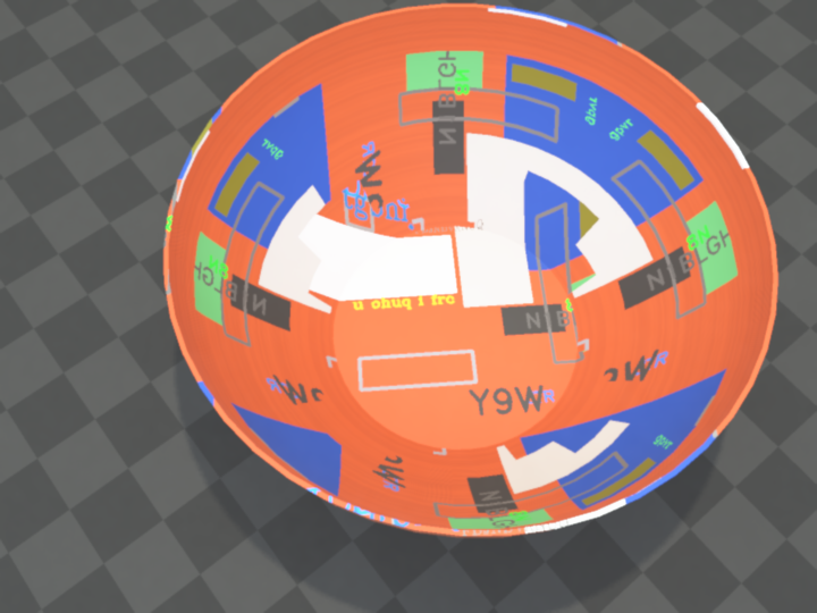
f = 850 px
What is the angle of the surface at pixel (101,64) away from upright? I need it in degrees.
90
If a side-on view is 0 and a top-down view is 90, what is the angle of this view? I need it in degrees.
64
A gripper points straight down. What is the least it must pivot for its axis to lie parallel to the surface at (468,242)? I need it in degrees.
90
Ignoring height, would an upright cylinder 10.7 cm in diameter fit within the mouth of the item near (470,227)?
Yes.
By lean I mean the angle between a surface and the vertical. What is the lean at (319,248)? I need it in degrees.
40
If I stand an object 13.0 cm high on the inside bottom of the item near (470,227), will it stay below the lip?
No.
